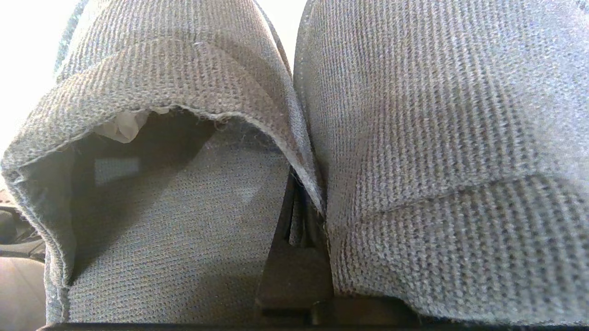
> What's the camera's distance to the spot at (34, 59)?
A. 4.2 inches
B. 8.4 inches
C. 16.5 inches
C.
